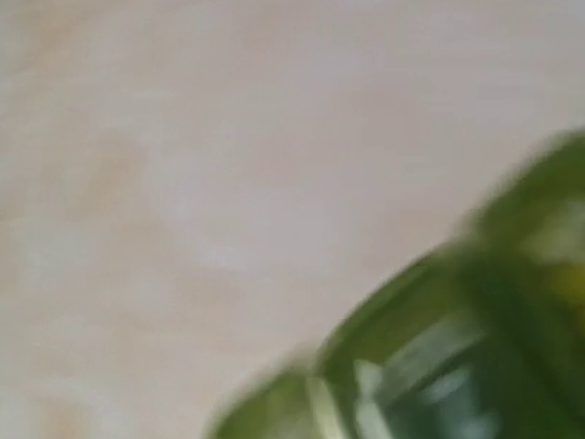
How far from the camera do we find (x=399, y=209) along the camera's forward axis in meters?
0.148

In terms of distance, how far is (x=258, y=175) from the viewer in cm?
17.5

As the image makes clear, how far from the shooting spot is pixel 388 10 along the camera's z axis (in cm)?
17.0

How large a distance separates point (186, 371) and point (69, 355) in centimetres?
4.4

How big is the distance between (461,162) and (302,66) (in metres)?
0.055

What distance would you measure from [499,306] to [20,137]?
0.201m

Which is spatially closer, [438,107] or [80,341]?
[438,107]

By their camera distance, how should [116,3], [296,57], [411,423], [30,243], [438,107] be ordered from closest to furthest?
[411,423] < [438,107] < [296,57] < [30,243] < [116,3]

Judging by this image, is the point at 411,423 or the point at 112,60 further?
the point at 112,60

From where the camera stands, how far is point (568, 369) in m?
0.091

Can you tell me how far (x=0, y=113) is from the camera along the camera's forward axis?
0.872ft

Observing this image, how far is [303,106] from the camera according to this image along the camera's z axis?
0.174m

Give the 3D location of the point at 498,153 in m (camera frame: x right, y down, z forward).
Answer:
(0.040, -0.013, 0.139)

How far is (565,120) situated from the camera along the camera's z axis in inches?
5.25

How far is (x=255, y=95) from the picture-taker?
7.32 inches

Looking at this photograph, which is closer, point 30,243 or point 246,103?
point 246,103

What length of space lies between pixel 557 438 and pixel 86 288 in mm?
142

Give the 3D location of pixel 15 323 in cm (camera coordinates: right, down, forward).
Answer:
(-8.3, 3.1, 21.1)

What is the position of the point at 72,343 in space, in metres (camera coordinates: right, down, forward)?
(-0.060, 0.034, 0.193)

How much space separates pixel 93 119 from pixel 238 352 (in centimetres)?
10.4

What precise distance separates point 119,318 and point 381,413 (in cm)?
10.5

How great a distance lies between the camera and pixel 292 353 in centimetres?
15.0

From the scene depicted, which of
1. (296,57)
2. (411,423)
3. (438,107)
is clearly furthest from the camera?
(296,57)
